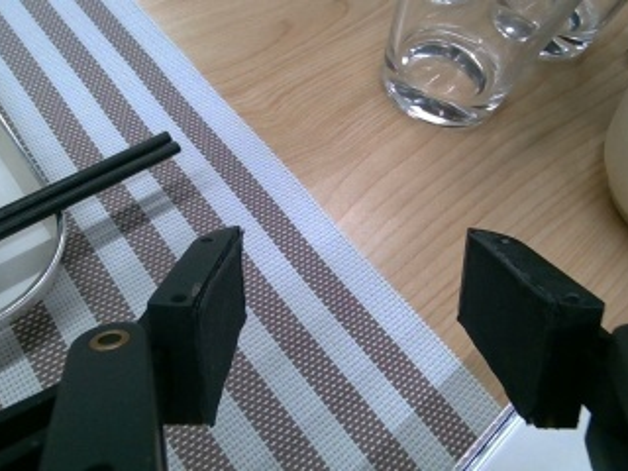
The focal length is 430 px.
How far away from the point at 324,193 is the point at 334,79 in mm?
71

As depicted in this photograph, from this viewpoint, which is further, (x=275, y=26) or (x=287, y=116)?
(x=275, y=26)

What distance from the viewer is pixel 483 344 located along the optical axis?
0.306 ft

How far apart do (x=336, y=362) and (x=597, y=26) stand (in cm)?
24.8

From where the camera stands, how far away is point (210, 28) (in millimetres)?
223

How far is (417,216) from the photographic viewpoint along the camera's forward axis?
0.601 feet

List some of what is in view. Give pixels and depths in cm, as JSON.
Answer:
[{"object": "striped placemat", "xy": [293, 295], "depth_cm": 15.9}]

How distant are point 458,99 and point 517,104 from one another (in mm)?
43

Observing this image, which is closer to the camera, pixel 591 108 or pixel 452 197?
pixel 452 197

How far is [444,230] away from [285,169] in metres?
0.07

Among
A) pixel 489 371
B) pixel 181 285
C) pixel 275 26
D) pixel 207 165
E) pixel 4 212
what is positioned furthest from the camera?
pixel 275 26

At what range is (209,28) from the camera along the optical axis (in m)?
0.22

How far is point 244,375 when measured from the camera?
143 mm

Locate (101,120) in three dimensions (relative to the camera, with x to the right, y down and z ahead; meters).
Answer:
(-0.093, -0.050, 0.185)

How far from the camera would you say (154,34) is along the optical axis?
21.5cm

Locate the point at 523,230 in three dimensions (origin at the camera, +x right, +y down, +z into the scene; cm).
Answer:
(9.2, -0.2, 18.7)

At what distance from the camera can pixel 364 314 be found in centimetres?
15.9

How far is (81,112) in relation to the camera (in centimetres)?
18.6
